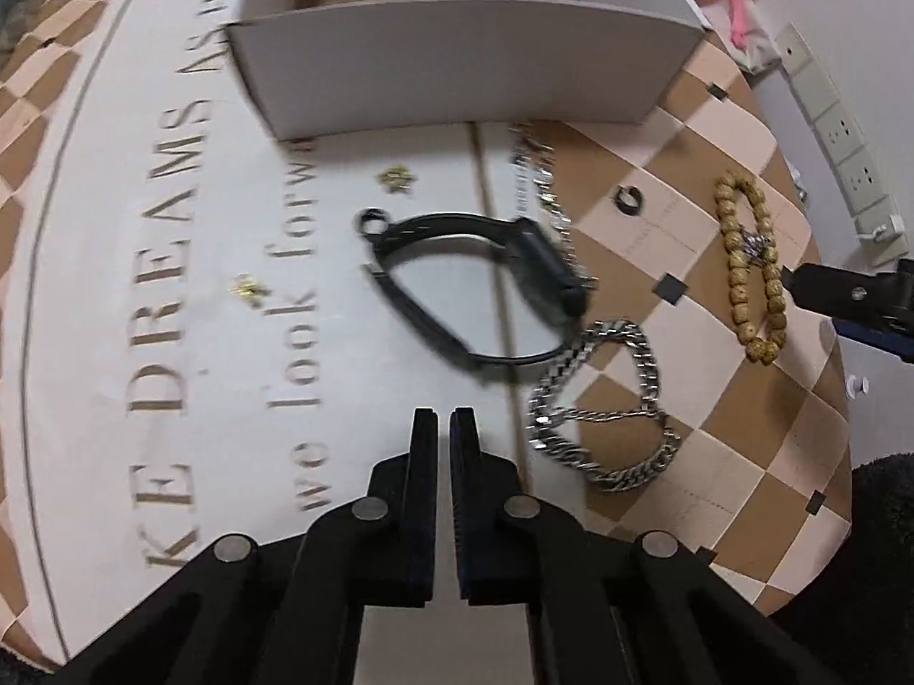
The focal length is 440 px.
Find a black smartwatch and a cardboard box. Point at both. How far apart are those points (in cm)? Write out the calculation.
Black smartwatch: pixel (550, 285), depth ≈ 14.7 cm
Cardboard box: pixel (429, 1), depth ≈ 11.8 cm
Difference in the image plane ≈ 9.9 cm
Depth difference = 14.7 − 11.8 = 2.9 cm
Straight-line distance = √(difference in the image plane² + depth difference²) = √(9.9² + 2.9²) = 10.3 cm
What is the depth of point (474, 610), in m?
0.14
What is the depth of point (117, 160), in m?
0.17
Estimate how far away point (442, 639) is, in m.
0.13
